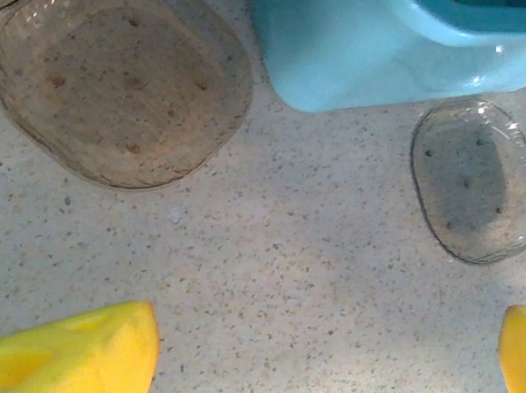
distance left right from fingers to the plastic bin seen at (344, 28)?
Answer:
0.8 centimeters right
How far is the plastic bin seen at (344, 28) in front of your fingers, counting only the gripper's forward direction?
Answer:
approximately 17.4 centimeters
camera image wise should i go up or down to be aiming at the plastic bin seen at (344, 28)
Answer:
up
